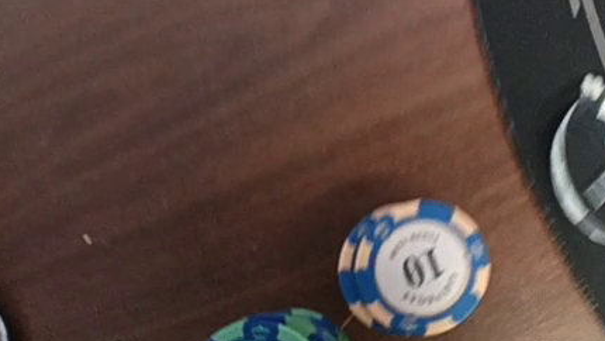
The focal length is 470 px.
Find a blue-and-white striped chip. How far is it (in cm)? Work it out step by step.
Position in the image: (424, 258)
Edges: (422, 199), (422, 336)
Span in pixels = 336 - 199 = 137 px
Actual span ~ 4.1 cm
Depth = focal length * actual span / span in pixels = 470 * 4.1 / 137 = 14.1 cm
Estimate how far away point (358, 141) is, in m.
0.172
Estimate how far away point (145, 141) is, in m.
0.180
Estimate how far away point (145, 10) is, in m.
0.201
